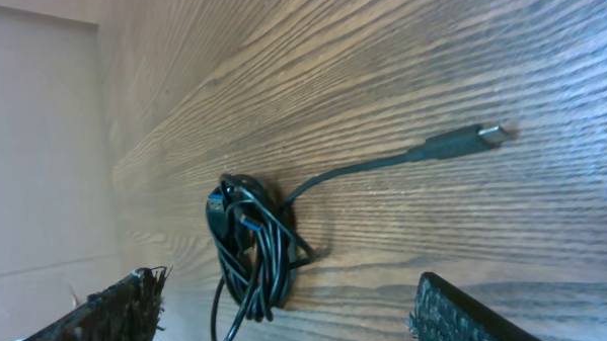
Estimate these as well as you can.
The distance from the camera to the spot at pixel (63,130) comes out to 82 cm.
The estimated depth of the spot at pixel (409,121) from the camera is 15 cm.
Comparing how far the spot at pixel (246,109) and the spot at pixel (337,75) are from the camera, the farther is the spot at pixel (246,109).
